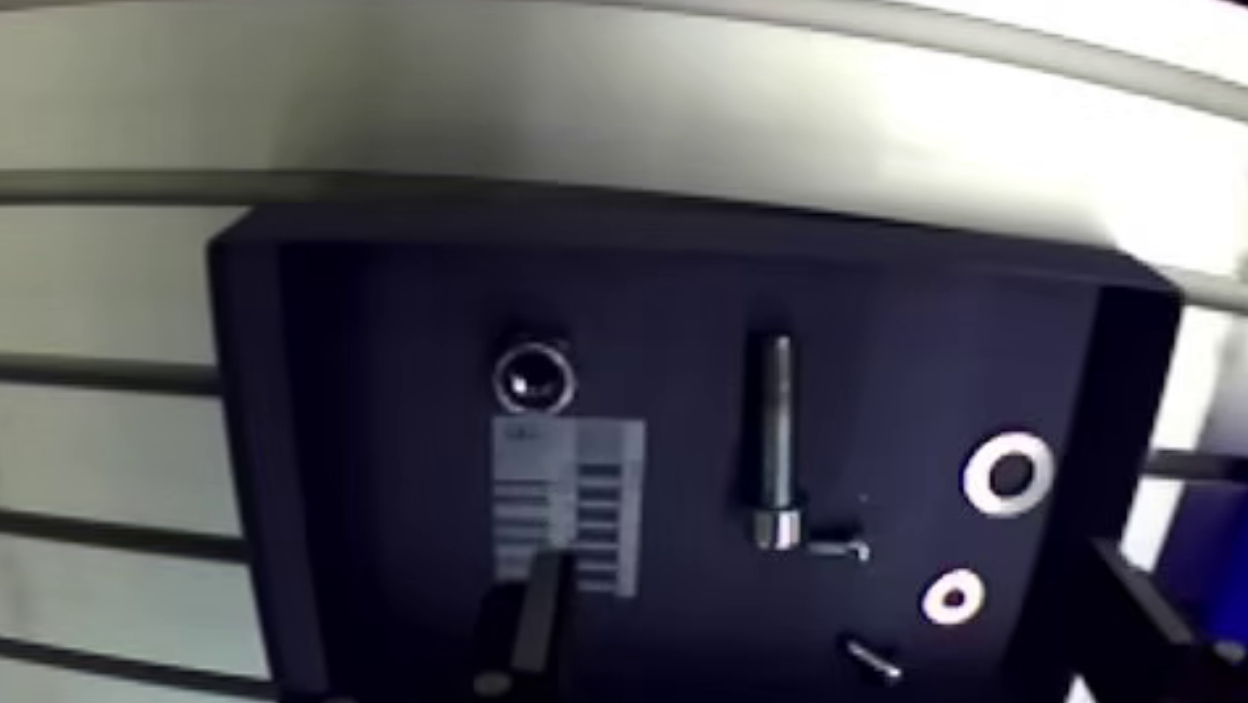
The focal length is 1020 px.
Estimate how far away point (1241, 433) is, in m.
0.25
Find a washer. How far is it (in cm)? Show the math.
Pixel: (1012, 443)
Edges: (976, 508), (1041, 442)
Size in the image = √((1041 - 976)² + (508 - 442)²) = 93 px
True size ≈ 2.3 cm
Depth = focal length × true size / size in the image = 1020 × 2.3 / 93 = 25.2 cm
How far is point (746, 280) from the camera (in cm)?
22.2
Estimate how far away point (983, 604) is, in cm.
26.3
